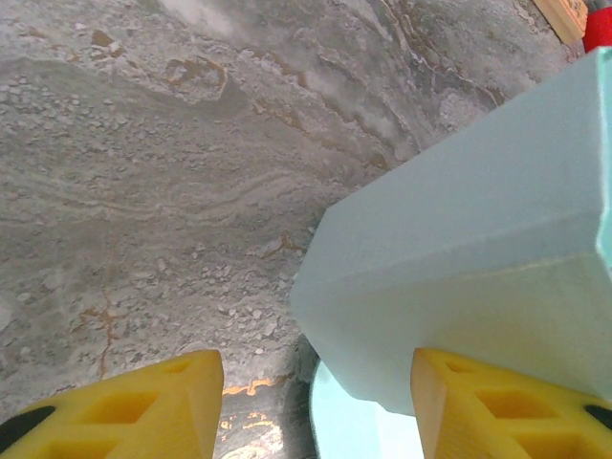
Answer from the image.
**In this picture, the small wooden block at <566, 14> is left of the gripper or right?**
Right.

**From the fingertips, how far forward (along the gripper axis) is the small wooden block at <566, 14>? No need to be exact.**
25 centimetres.

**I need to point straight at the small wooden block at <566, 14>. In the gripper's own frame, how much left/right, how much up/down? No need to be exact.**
Right by 19 centimetres, up by 10 centimetres.

